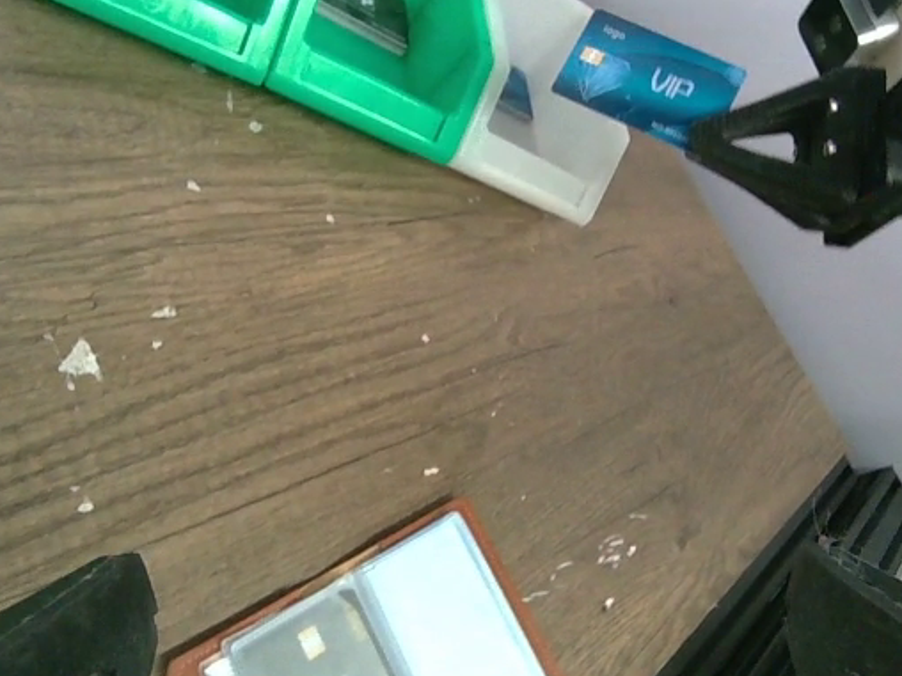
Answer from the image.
Looking at the gripper, you'd find the holder seen at (x=425, y=618) off to the left in this shot.
Gripper direction (vertical, image) to get closer to the holder seen at (x=425, y=618): down.
